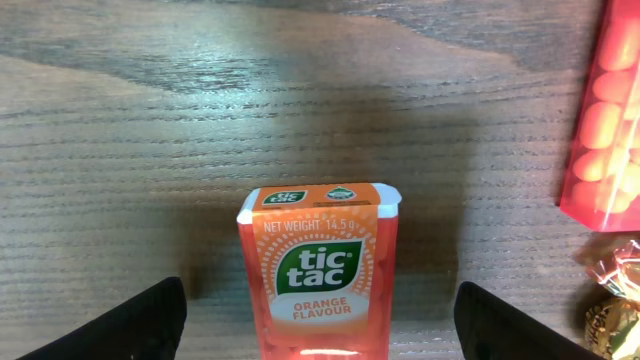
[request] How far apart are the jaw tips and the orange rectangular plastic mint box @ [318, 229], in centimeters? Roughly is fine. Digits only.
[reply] 3
